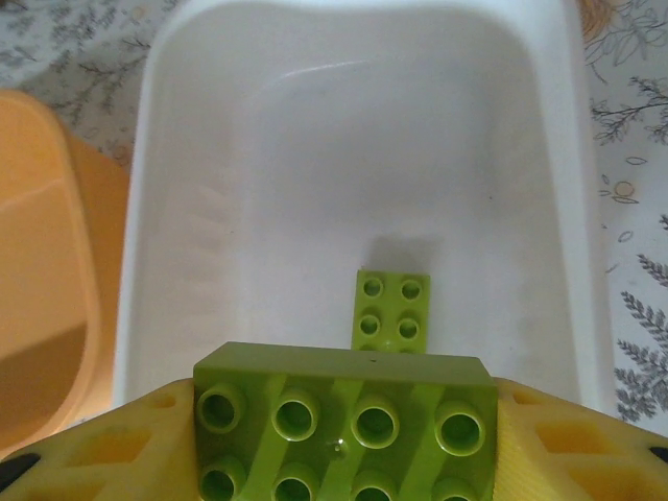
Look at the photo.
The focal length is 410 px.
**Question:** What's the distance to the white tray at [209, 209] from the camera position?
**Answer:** 20.2 cm

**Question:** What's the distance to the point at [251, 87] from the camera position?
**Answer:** 21.7 cm

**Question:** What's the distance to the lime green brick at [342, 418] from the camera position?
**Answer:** 7.7 cm

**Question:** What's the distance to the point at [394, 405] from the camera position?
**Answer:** 7.6 cm

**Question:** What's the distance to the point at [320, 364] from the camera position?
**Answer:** 8.2 cm

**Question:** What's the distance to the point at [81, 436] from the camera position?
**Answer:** 7.0 cm

